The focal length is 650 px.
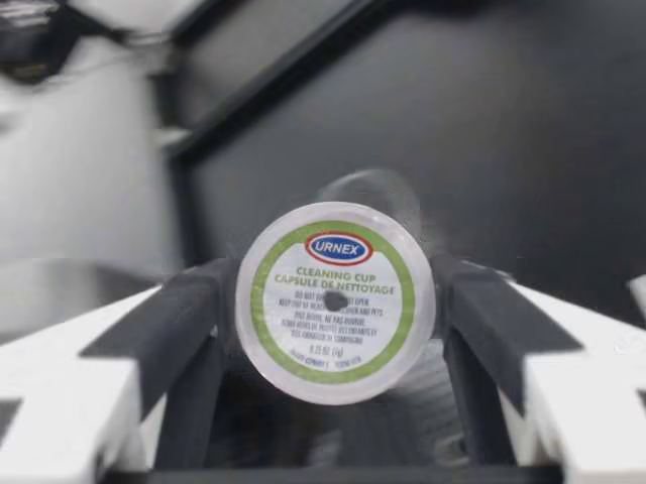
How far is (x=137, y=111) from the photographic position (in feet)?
2.80

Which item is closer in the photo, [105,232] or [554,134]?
[554,134]

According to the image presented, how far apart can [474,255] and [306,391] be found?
15.70 inches

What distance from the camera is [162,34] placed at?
2.775 feet

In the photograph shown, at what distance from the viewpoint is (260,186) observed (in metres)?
0.68

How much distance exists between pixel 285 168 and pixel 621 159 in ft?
1.09

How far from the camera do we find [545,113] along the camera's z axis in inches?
19.47

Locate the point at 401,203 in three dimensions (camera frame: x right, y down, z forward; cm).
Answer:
(5.0, -3.1, 55.5)

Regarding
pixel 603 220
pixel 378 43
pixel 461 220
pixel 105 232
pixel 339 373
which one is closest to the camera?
pixel 339 373

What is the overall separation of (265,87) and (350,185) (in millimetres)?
226

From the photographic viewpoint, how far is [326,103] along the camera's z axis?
0.65 metres

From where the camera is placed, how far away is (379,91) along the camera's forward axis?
605 mm

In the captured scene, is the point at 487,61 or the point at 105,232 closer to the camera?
the point at 487,61

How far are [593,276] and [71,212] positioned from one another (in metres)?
0.61

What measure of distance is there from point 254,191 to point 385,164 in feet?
0.56

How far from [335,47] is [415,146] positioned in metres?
0.16

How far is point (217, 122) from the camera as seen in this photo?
73.8 centimetres

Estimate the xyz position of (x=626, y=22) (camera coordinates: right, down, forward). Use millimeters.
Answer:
(207, -159, 470)

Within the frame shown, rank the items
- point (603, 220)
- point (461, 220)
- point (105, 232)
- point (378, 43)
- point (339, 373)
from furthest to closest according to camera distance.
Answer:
point (105, 232) → point (378, 43) → point (461, 220) → point (603, 220) → point (339, 373)

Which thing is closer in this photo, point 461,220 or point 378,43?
point 461,220

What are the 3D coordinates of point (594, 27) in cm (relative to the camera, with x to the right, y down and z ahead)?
(18.9, -16.0, 48.6)

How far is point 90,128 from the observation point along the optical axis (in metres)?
0.85

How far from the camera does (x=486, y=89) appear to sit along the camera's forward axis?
20.97 inches
